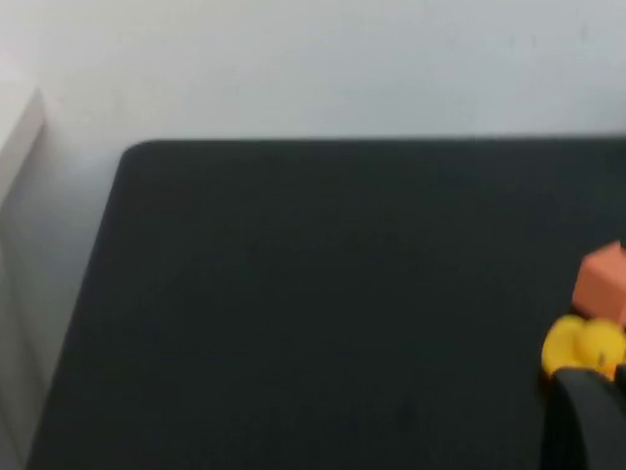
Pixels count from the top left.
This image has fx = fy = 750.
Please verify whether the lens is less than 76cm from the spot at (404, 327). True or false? true
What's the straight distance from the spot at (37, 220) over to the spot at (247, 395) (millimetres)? Estimated: 430mm.
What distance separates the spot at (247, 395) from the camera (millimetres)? That's 440mm.
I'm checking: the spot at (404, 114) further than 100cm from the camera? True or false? false
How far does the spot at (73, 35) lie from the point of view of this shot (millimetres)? The depth is 668mm.
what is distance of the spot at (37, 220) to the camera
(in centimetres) 77.7cm, roughly.
